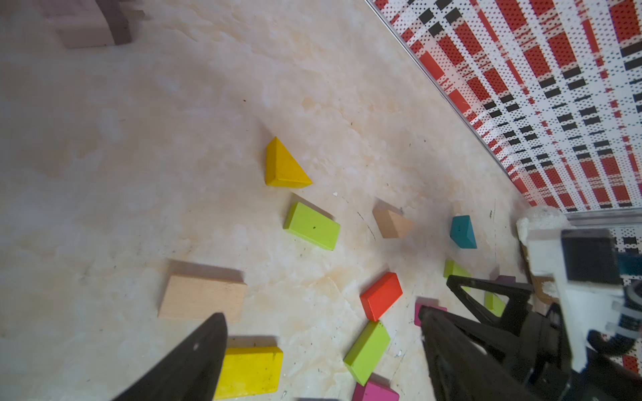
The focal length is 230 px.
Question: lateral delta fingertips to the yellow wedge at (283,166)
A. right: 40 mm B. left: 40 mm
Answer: B.

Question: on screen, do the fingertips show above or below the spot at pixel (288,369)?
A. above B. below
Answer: A.

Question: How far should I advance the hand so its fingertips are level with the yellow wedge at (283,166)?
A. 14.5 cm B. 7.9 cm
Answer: A.

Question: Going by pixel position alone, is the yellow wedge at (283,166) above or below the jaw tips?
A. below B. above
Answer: B.

